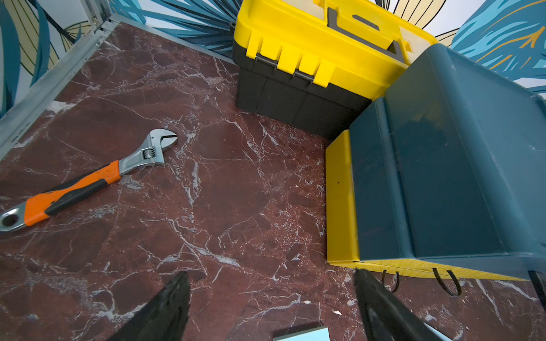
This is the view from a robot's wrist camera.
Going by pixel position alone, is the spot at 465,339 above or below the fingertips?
Below.
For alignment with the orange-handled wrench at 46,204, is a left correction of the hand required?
Yep.
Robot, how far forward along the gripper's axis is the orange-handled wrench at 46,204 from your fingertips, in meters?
Approximately 0.118 meters.
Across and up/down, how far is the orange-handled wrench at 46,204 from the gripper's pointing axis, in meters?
Left: 0.261 meters, down: 0.044 meters.
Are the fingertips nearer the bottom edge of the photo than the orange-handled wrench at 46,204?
Yep.
